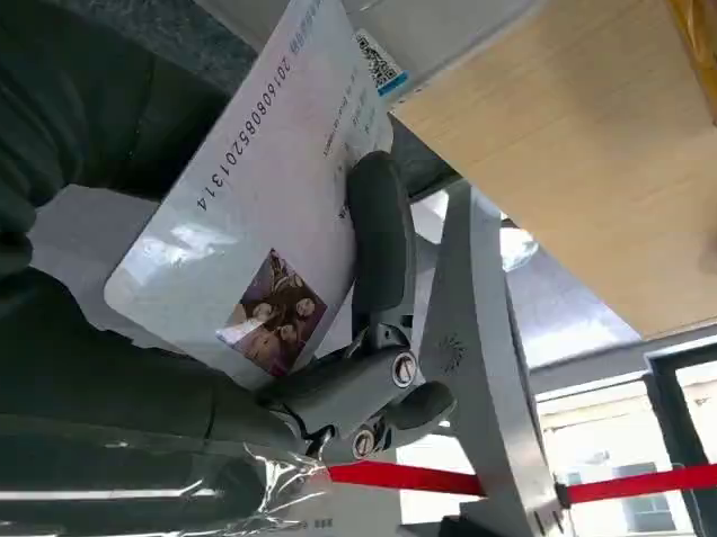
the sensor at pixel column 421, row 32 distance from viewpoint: 0.15 m
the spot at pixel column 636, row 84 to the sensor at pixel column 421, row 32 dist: 0.12 m
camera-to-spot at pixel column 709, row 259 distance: 0.38 m
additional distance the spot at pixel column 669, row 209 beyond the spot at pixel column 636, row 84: 0.10 m
